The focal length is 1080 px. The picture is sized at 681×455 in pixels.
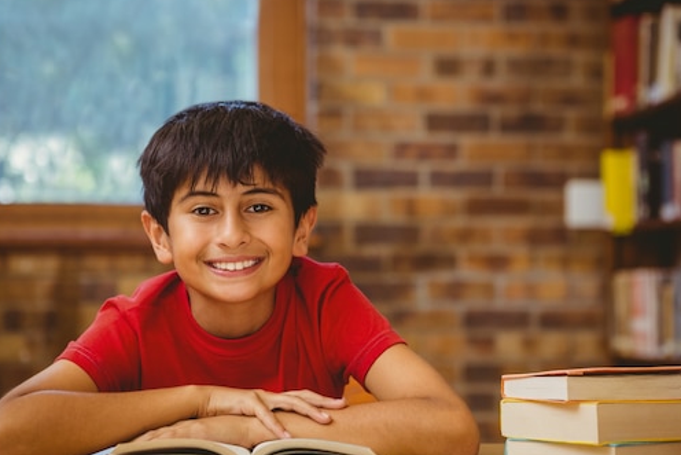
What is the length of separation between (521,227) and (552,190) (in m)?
0.18

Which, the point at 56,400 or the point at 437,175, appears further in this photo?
the point at 437,175

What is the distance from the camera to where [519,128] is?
379 cm

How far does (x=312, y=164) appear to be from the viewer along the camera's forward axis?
1751 millimetres

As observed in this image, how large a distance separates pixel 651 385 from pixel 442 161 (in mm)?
2536

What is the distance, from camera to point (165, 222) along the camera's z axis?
170 cm

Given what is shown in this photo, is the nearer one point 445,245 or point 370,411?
point 370,411

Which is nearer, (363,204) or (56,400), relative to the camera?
(56,400)

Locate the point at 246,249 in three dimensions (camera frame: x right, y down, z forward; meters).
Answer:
(-0.14, 0.03, 1.62)

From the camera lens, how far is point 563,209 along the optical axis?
3.81 m

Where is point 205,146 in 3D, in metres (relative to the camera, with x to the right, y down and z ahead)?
(-0.20, -0.12, 1.62)

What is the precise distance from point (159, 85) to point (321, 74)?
572 millimetres

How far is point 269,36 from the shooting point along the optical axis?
3799 mm

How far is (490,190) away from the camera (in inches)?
148

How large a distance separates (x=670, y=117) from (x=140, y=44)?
1853mm

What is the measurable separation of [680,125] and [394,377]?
2.51 meters

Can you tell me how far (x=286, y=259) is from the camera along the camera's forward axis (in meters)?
1.66

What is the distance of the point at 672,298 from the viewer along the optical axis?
11.3 feet

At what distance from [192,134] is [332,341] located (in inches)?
15.6

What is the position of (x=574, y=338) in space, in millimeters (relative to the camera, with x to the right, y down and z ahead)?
(827, 393, 3804)

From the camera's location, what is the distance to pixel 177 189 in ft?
5.36
